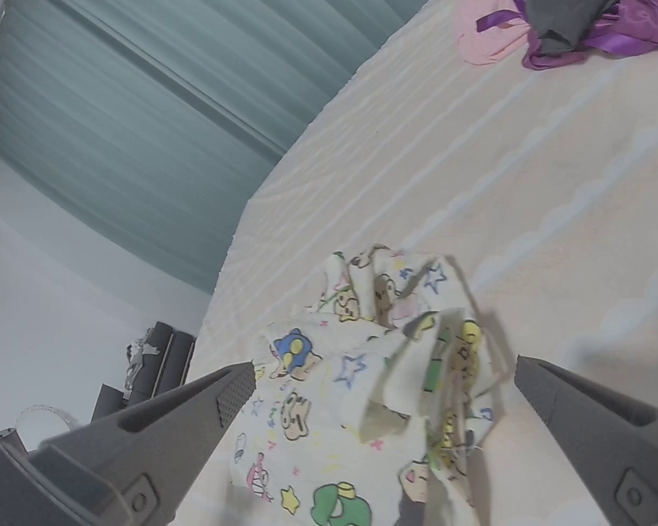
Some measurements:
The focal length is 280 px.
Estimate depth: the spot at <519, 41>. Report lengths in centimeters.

22.7 cm

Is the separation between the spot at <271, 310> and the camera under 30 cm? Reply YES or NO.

NO

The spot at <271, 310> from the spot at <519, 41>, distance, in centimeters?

54.7 cm

